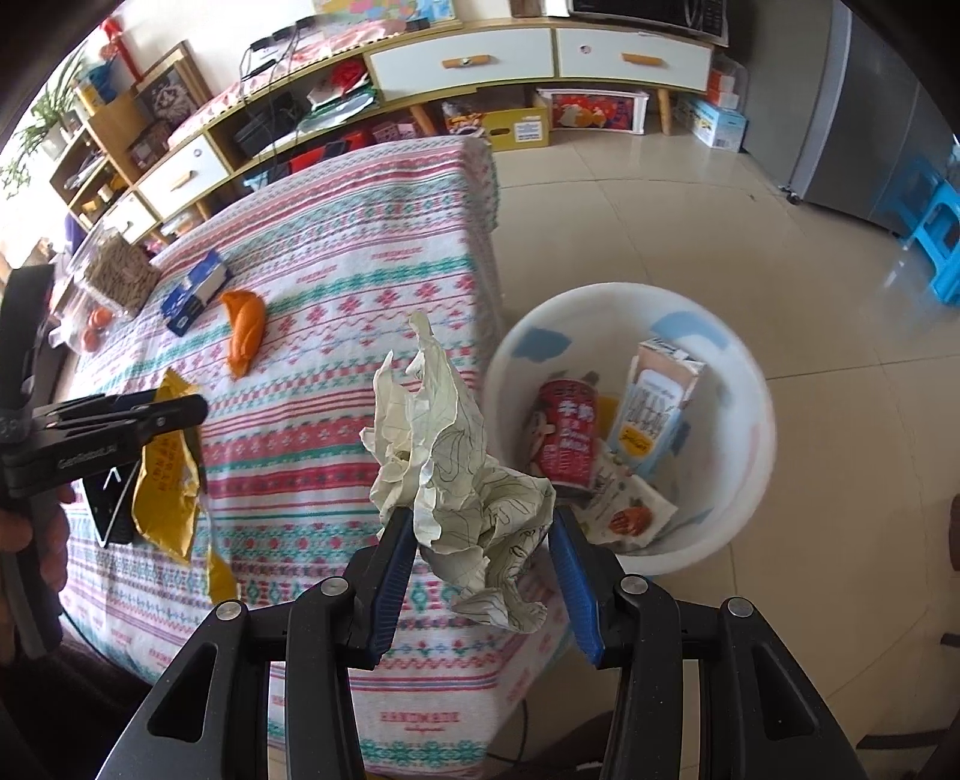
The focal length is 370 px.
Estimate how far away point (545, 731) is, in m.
0.362
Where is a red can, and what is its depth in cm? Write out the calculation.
Pixel: (564, 413)
Opposite edges: (530, 434), (593, 439)
Apparent size = √((593 − 530)² + (439 − 434)²) = 63 px
True size ≈ 4.6 cm
Depth = focal length × true size ÷ apparent size = 370 × 4.6 ÷ 63 = 27.0 cm
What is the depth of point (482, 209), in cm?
33.4
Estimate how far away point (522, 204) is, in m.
0.720
